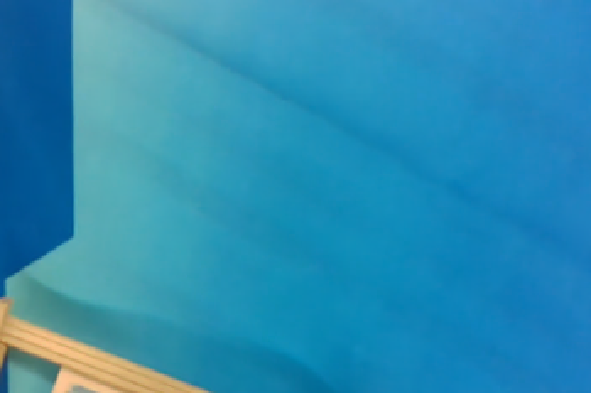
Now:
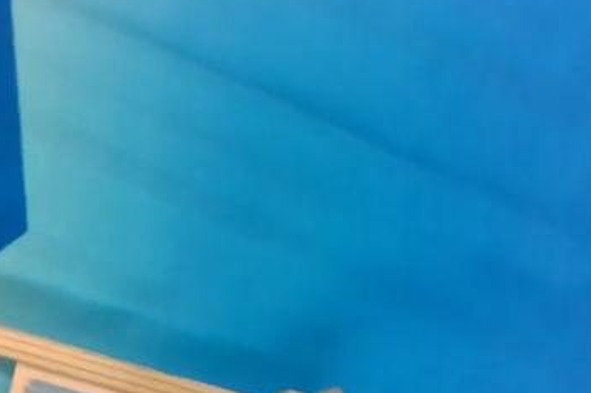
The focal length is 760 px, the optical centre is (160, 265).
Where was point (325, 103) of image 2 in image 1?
[375, 130]
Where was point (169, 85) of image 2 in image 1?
[224, 100]
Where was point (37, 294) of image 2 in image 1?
[77, 297]
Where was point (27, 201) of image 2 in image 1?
[74, 205]
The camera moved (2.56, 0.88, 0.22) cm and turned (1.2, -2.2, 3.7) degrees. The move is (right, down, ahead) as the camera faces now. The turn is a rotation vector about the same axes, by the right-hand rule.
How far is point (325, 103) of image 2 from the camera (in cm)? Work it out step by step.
Same point in image 1: (375, 130)
Lens distortion: small
Corrected for the turn = (375, 130) rotated by (-1.2, 2.2, -3.7) degrees = (397, 130)
Parallax in x = 397 - 325 = 72 px
Pixels from centre = 397 - 160 = 237 px
Depth = (focal length * move right - pixels from centre * move ahead) / parallax = (760 * 2.56 - 237 * 0.22) / 72 = (1945.6 - 52.14) / 72 = 1893.46 / 72 = 26.3 cm
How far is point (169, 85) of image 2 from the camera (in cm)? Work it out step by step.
Same point in image 1: (224, 100)
Lens distortion: small
Corrected for the turn = (224, 100) rotated by (-1.2, 2.2, -3.7) degrees = (243, 111)
Parallax in x = 243 - 169 = 74 px
Pixels from centre = 243 - 160 = 83 px
Depth = (focal length * move right - pixels from centre * move ahead) / parallax = (760 * 2.56 - 83 * 0.22) / 74 = (1945.6 - 18.26) / 74 = 1927.34 / 74 = 26.0 cm
